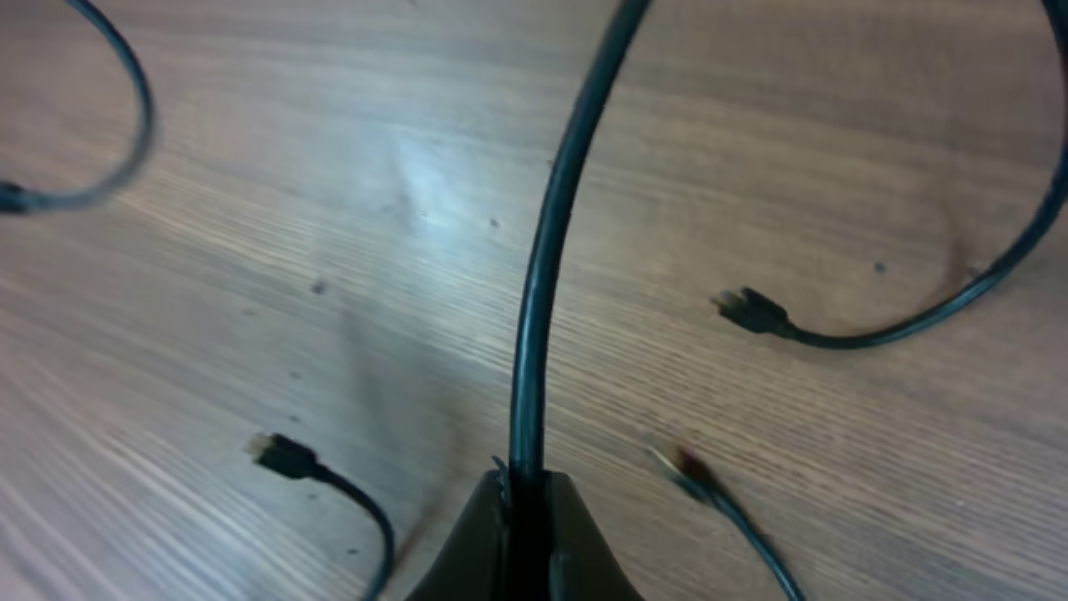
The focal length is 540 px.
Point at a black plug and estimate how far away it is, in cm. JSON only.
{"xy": [746, 308], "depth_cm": 23.4}
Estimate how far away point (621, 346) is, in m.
0.248
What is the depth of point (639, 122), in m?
0.260
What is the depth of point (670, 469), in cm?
23.4
